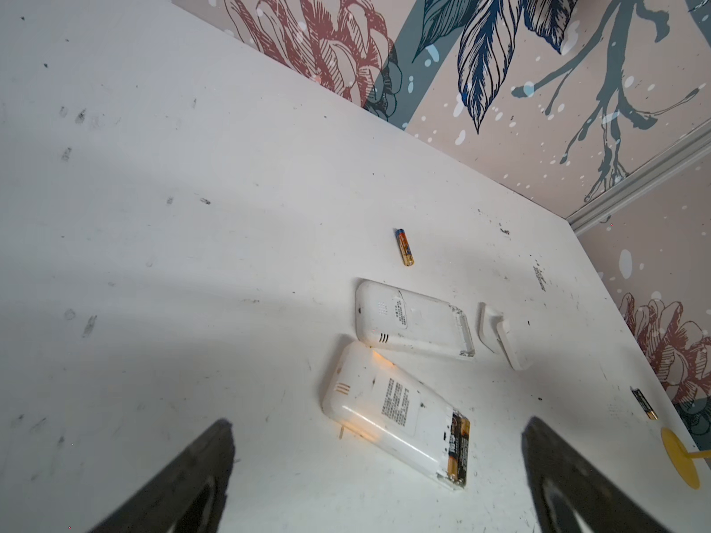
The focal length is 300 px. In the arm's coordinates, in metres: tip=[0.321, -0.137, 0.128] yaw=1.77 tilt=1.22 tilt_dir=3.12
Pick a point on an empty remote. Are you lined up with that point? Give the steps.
Empty remote: at (413, 323)
Spot straight below the gripper: (263, 476)
Gap right in the image ≈ 0.103 m
Gap up in the image ≈ 0.110 m
Image right, in the arm's axes = (cos(yaw), sin(yaw)) = (cos(1.77), sin(1.77)) = (-0.198, 0.980)
Image up, in the arm's axes = (-sin(yaw), cos(yaw)) = (-0.980, -0.198)
Move = gap right × image right + gap up × image up = 0.103 × (-0.198, 0.980) + 0.110 × (-0.980, -0.198) = (-0.128, 0.079) m
New position = tip + move = (0.321, -0.137) + (-0.128, 0.079) = (0.193, -0.058) m
Length of the move = √((-0.128)² + 0.079²) = 0.150 m
Lined up (within 0.02 m)? 0.150 ≥ 0.02, so no
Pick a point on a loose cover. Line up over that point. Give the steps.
Loose cover: at (501, 336)
Spot straight below the gripper: (263, 476)
Gap right in the image ≈ 0.241 m
Gap up in the image ≈ 0.137 m
Image right, in the arm's axes = (cos(yaw), sin(yaw)) = (cos(1.77), sin(1.77)) = (-0.198, 0.980)
Image up, in the arm's axes = (-sin(yaw), cos(yaw)) = (-0.980, -0.198)
Move = gap right × image right + gap up × image up = 0.241 × (-0.198, 0.980) + 0.137 × (-0.980, -0.198) = (-0.182, 0.209) m
New position = tip + move = (0.321, -0.137) + (-0.182, 0.209) = (0.139, 0.072) m
Length of the move = √((-0.182)² + 0.209²) = 0.277 m
Lined up to begin with (within 0.02 m)? 0.277 ≥ 0.02, so no
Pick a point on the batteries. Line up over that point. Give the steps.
Batteries: at (457, 443)
Spot straight below the gripper: (263, 476)
Gap right in the image ≈ 0.142 m
Gap up in the image ≈ 0.024 m
Image right, in the arm's axes = (cos(yaw), sin(yaw)) = (cos(1.77), sin(1.77)) = (-0.198, 0.980)
Image up, in the arm's axes = (-sin(yaw), cos(yaw)) = (-0.980, -0.198)
Move = gap right × image right + gap up × image up = 0.142 × (-0.198, 0.980) + 0.024 × (-0.980, -0.198) = (-0.052, 0.134) m
New position = tip + move = (0.321, -0.137) + (-0.052, 0.134) = (0.269, -0.003) m
Length of the move = √((-0.052)² + 0.134²) = 0.144 m
Lined up to begin with (within 0.02 m)? 0.144 ≥ 0.02, so no
